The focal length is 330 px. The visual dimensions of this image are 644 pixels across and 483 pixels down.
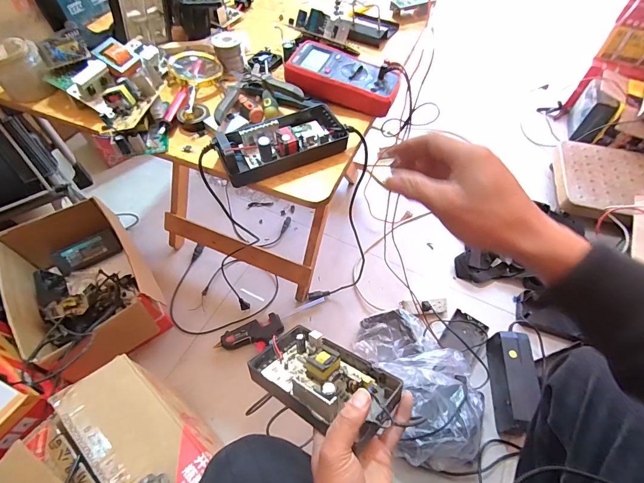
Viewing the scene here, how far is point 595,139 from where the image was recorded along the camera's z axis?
4.023ft

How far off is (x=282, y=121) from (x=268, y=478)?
1.506 ft

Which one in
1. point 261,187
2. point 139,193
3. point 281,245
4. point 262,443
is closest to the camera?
point 262,443

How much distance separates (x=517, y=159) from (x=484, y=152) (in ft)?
4.06

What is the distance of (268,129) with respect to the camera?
47.2cm

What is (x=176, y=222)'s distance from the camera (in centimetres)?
97.4

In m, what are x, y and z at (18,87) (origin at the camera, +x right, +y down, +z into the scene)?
(-0.496, -0.252, 0.544)

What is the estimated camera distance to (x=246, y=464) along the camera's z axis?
33.2 cm

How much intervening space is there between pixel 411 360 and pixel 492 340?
0.23 meters

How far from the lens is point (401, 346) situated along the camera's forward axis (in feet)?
2.76

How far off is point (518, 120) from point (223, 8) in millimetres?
1221

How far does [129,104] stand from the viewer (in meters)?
0.48

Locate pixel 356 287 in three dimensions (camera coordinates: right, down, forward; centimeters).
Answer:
(9.9, 13.3, 96.1)

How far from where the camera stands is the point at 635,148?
116.7 cm

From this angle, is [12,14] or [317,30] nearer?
[317,30]

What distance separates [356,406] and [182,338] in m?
0.71

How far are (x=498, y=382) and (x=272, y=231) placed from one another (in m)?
0.73

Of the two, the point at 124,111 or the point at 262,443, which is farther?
the point at 124,111

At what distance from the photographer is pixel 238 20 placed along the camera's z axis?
70.8 cm

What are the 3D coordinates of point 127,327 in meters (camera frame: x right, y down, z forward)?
(-0.407, 0.179, 0.697)

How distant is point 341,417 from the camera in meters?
0.32

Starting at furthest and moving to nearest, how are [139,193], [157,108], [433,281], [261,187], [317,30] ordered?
[139,193]
[433,281]
[317,30]
[157,108]
[261,187]

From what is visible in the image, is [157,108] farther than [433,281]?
No
